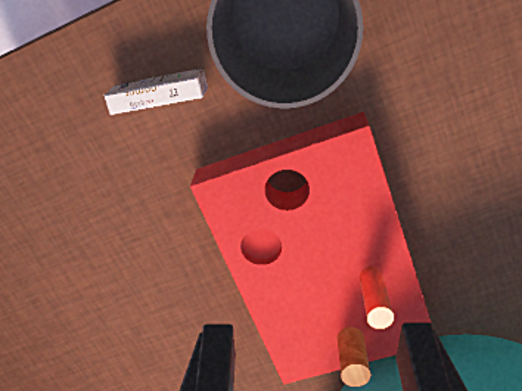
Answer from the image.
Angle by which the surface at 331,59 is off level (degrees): 82
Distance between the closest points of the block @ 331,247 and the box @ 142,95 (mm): 51
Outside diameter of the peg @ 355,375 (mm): 20
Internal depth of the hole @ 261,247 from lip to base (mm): 8
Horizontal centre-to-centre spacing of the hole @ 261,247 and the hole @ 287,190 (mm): 47
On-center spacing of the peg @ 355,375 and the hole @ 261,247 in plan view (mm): 101
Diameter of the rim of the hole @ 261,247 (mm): 29
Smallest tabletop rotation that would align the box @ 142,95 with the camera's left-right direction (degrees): 12
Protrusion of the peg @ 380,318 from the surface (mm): 48
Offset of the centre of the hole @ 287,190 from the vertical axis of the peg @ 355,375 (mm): 129
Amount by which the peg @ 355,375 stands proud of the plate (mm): 40
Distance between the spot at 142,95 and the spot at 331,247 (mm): 160
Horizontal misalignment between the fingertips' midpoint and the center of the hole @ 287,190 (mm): 70
